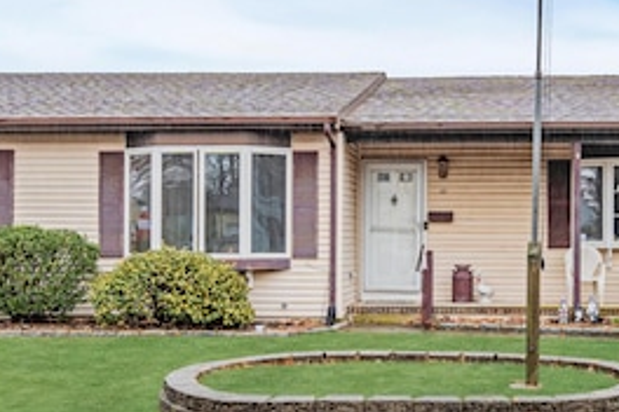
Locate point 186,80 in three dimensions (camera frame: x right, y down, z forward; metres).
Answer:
(-2.33, -2.43, 20.39)

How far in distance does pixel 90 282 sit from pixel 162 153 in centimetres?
228

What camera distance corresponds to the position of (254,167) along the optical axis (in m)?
16.1

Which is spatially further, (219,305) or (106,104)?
(106,104)

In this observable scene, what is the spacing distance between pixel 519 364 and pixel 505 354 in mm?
398

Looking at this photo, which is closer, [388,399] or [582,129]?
[388,399]

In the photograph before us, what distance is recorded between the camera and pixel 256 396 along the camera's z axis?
27.2 ft

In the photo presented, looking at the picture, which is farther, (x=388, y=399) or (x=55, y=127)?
(x=55, y=127)

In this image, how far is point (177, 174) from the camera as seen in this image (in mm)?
16434

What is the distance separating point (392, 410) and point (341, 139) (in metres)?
8.65

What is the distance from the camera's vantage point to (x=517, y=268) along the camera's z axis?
16.9 m

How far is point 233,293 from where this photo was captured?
593 inches

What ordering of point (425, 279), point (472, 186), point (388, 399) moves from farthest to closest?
point (472, 186)
point (425, 279)
point (388, 399)

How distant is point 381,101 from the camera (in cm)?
1797

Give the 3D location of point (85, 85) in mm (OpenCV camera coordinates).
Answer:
(-4148, -2267, 20112)

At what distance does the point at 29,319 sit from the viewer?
16233mm

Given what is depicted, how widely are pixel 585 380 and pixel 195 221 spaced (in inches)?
331

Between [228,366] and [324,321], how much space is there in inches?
208

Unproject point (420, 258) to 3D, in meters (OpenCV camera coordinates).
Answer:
(1.92, 0.91, 17.29)

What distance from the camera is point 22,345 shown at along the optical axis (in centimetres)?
1333

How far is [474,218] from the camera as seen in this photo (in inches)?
674

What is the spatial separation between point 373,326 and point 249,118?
3.78m

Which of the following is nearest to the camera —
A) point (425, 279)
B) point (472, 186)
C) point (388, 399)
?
point (388, 399)
